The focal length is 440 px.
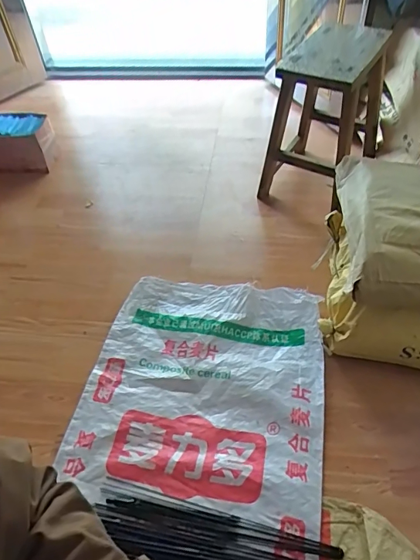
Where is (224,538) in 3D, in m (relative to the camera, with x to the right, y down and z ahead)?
(0.031, 0.556, 0.937)

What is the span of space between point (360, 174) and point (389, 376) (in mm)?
555

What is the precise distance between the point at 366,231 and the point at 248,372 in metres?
0.48

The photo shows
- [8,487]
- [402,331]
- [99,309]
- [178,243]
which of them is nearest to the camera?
[8,487]

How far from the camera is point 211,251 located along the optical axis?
1554mm

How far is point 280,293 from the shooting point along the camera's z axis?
135.0cm

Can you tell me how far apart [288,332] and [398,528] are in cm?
54.4

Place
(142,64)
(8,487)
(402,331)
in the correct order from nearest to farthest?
(8,487) < (402,331) < (142,64)

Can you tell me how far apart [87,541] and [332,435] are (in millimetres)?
952

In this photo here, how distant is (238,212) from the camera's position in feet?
5.67

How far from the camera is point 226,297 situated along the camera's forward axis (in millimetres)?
1367

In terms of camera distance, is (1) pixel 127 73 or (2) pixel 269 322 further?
(1) pixel 127 73

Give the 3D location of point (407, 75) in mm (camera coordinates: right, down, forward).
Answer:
(674, -698, 1488)

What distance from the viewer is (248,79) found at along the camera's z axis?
228.3 cm

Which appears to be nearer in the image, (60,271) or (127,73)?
(60,271)

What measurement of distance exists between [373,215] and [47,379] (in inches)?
39.27

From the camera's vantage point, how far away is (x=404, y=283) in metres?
0.99

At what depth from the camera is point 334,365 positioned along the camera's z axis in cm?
118.9

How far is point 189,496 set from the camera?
3.301 feet

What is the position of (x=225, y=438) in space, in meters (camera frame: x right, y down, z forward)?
(0.037, 0.394, 1.082)

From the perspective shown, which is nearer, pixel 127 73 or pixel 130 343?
pixel 130 343

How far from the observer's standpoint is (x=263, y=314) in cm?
132.8

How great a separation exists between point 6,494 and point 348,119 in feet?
4.59
